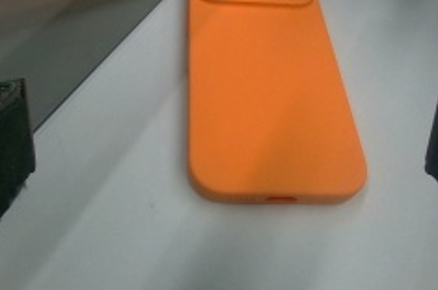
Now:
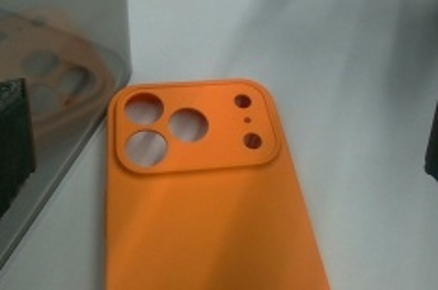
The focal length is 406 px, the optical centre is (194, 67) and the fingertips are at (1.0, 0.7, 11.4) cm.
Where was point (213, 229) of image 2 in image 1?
[262, 35]
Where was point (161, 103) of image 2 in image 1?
out of view
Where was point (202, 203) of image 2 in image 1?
[255, 21]
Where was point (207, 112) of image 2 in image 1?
out of view
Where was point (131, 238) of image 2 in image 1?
[206, 35]
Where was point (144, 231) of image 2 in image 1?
[215, 30]
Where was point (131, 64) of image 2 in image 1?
out of view
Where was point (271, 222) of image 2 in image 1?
[303, 37]
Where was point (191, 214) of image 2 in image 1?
[247, 26]
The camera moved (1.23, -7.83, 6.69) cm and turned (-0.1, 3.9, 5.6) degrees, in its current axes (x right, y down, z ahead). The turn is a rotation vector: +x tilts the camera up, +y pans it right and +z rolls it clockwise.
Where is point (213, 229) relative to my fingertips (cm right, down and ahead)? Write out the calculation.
Match in image 1: (262, 35)
Lens distortion: small
Without the rotation = (262, 35) rotated by (0.1, -3.9, -5.6) degrees = (230, 29)
Shift in y = 29 - 229 = -200 px
Pixels from centre = 29 - 67 = -38 px
Depth = (focal length * move down - pixels from centre * move ahead) / shift = (406 * (-7.83) - (-38) * 6.69) / (-200) = (-3178.98 - (-254.22)) / (-200) = -2924.76 / (-200) = 14.6 cm
Right of the camera = (x - centre x) * depth / focal length = (213 - 194) * 14.6 / 406 = 0.7 cm
Down from the camera = (y - centre y) * depth / focal length = (229 - 67) * 14.6 / 406 = 5.8 cm
From the fingertips = (right, down, depth) - fingertips = (0.7, 5.8, 14.6) - (1.0, 0.7, 11.4) = (-0.3, 5.1, 3.2) cm
Is that point where the fingertips would close? no
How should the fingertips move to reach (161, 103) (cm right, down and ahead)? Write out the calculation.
Match in image 1: out of view, so can't triangulate
Depth ≈ 18.0 cm
Right of the camera = (x - centre x) * depth / focal length = (161 - 194) * 18.0 / 406 = -1.5 cm
Down from the camera = (y - centre y) * depth / focal length = (103 - 67) * 18.0 / 406 = 1.6 cm
From the fingertips = (right, down, depth) - fingertips = (-1.5, 1.6, 18.0) - (1.0, 0.7, 11.4) = (-2.5, 0.9, 6.6) cm
Is that point where the fingertips would close? no
